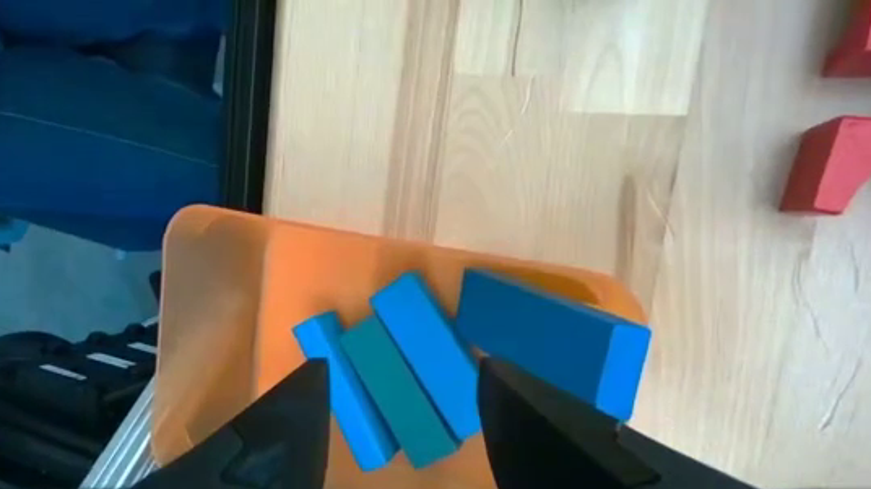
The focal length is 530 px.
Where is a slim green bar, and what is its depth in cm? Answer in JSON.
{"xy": [421, 432], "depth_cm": 23.7}
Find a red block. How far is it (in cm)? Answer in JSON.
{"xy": [837, 163], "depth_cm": 16.1}
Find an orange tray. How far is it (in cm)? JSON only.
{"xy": [259, 270], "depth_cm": 28.1}
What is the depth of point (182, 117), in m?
0.668
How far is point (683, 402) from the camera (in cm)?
21.1
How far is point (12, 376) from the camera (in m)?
0.388
